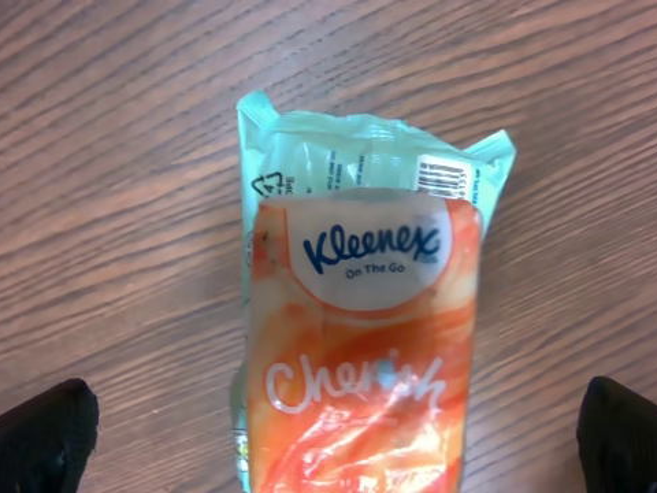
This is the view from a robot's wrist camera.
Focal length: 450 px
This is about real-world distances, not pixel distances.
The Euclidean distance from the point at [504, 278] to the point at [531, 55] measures 11 cm.
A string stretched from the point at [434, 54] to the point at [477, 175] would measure 12 cm.
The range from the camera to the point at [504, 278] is 24 cm.
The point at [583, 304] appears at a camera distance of 25 cm.
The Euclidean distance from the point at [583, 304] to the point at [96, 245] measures 26 cm.
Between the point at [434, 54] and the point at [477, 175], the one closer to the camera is the point at [477, 175].
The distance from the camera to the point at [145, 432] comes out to 24 cm.
